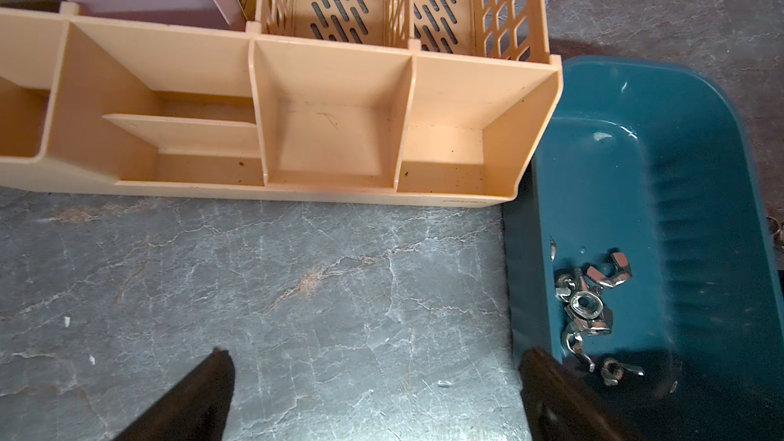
**Give me the side offset to the storage box at (372, 96), measured from the fingertips.**
0.1in left

**How far forward until the jaws are level with the storage box at (372, 96)?**
Around 5.4in

**In the wrist-mounted camera's frame, is an up or a down shift needed to point at the storage box at (372, 96)?**
Up

